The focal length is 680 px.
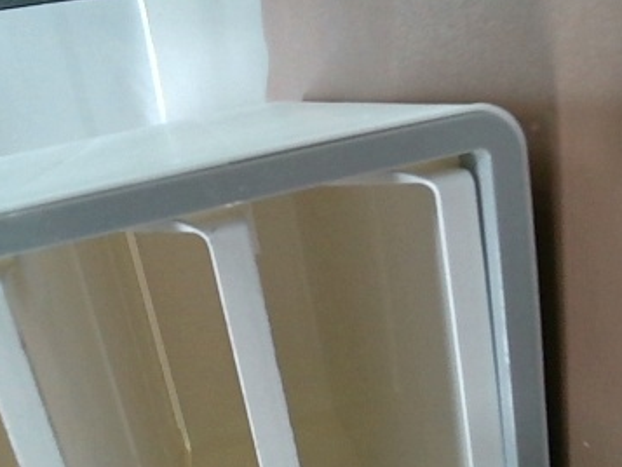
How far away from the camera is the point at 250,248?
0.188m

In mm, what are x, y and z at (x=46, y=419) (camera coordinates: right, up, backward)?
(-74, -52, -186)

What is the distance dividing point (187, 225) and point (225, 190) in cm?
1.5

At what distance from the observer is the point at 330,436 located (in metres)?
0.562

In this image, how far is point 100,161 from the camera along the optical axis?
25.6cm

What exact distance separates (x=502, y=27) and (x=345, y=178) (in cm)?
7.3

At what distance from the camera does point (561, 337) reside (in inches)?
8.13

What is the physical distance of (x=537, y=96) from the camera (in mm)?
196

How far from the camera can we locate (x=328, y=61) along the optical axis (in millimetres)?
427

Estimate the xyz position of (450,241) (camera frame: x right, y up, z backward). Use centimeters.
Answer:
(4.1, -0.2, -20.1)

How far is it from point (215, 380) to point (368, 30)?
33.2 centimetres

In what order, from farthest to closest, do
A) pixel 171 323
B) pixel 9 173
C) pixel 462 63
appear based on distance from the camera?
pixel 171 323
pixel 9 173
pixel 462 63

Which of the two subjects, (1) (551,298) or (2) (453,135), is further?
(1) (551,298)

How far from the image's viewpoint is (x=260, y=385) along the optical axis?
200mm

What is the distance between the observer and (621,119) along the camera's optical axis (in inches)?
6.36

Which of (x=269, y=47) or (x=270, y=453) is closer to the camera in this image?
(x=270, y=453)

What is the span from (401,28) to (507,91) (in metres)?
0.094

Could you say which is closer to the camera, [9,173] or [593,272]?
[593,272]

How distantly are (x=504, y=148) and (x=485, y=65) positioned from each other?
0.152ft

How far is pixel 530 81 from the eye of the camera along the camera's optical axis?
0.199 metres

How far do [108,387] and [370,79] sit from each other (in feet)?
0.641

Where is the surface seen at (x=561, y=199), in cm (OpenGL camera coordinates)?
(7.1, 1.0, -19.3)

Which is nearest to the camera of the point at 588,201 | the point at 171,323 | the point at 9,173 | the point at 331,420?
the point at 588,201
